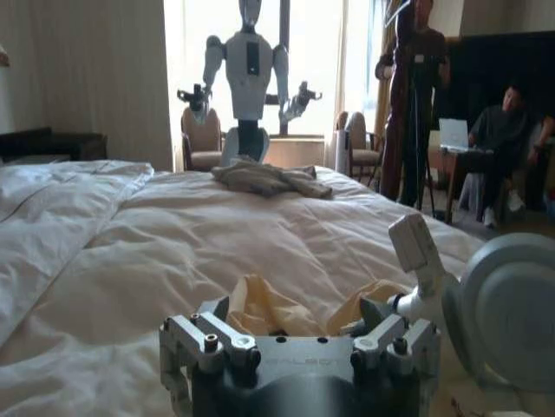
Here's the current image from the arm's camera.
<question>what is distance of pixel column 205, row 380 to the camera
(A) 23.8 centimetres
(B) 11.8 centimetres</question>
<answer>B</answer>
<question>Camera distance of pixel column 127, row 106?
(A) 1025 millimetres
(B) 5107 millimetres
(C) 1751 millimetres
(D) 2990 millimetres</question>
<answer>D</answer>
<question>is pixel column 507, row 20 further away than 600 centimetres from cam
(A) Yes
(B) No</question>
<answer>B</answer>
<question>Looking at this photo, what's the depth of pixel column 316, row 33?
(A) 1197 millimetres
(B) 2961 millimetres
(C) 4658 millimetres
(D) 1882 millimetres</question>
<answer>C</answer>
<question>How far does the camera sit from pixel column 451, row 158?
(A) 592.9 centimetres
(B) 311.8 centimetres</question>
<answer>B</answer>
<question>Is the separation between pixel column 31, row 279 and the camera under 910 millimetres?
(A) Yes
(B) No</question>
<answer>A</answer>
